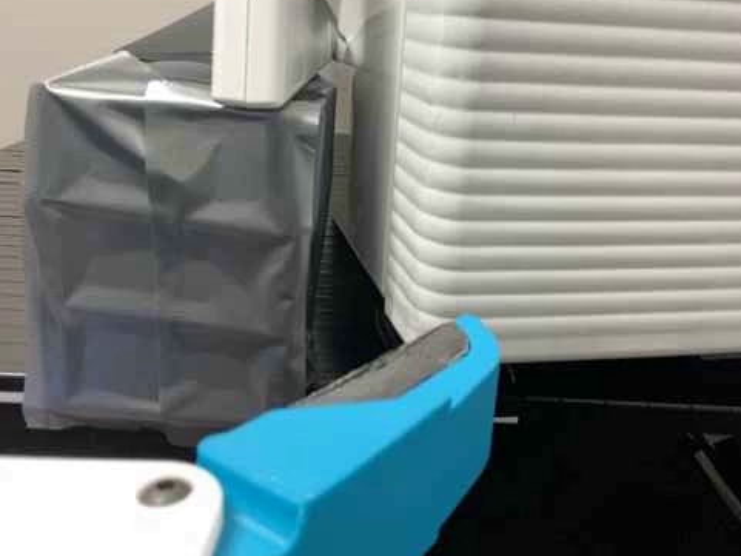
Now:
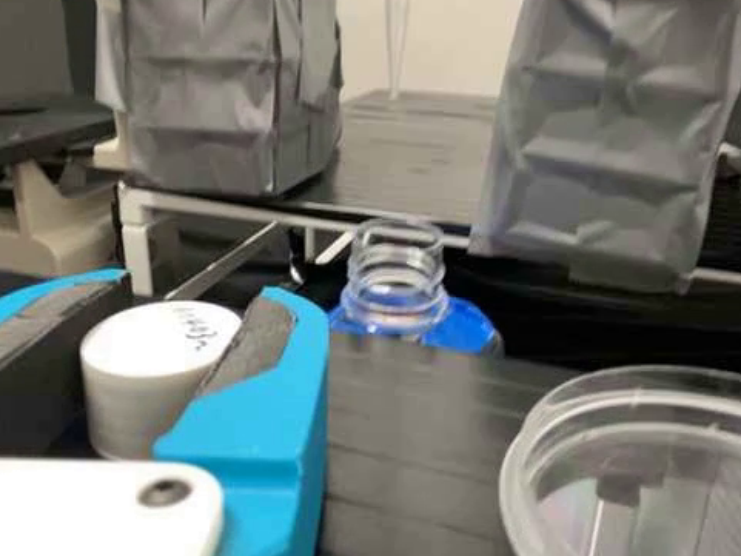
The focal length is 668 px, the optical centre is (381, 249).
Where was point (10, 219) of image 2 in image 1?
out of view
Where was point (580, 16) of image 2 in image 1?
[100, 136]
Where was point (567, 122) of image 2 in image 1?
[117, 267]
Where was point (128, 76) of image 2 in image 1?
out of view
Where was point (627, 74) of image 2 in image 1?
[176, 210]
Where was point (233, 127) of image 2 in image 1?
out of view
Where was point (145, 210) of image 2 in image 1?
out of view
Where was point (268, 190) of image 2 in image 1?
out of view
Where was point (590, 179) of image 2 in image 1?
[161, 334]
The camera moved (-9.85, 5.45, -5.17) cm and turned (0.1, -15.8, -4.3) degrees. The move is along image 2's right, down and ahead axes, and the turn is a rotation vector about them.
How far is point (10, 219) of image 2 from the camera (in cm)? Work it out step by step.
Match in image 1: out of view, so can't triangulate
Estimated depth ≈ 43.0 cm
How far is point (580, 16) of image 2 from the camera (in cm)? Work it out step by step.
Match in image 1: (100, 136)
Lens distortion: small
Without the rotation = (100, 136) rotated by (-0.1, 15.8, 4.3) degrees = (307, 132)
Disparity in x = 307 − 580 = -273 px
Pixels from centre = 307 − 381 = -74 px
Depth = (focal length × move right − pixels from centre × move ahead) ÷ disparity = (668 × (-9.85) − (-74) × (-5.17)) ÷ (-273) = (-6579.8 − 382.58) ÷ (-273) = -6962.38 ÷ (-273) = 25.5 cm
